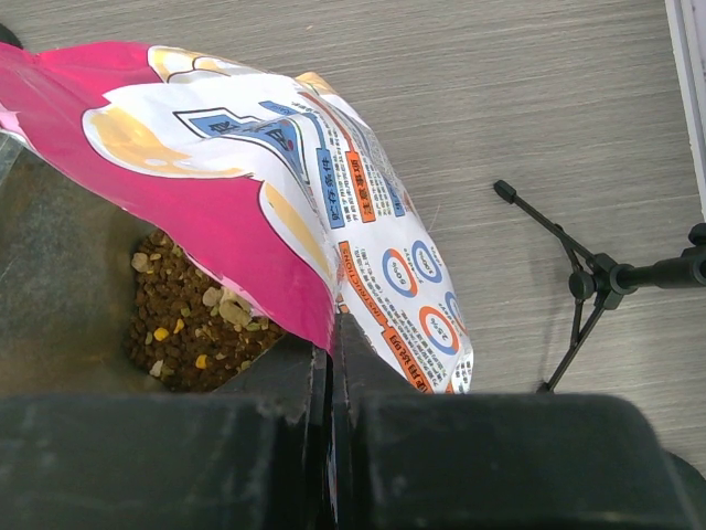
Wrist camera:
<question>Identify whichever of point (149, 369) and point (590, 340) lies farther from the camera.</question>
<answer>I'd go with point (590, 340).</answer>
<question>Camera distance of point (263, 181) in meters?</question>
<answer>The depth is 0.111 m.</answer>
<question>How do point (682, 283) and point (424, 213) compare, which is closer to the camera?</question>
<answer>The nearer one is point (682, 283).</answer>
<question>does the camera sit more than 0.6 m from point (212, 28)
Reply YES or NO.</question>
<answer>NO</answer>
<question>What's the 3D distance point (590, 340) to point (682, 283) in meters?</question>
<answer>I get 0.152 m.</answer>
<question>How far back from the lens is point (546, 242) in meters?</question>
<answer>Depth: 0.427 m.</answer>
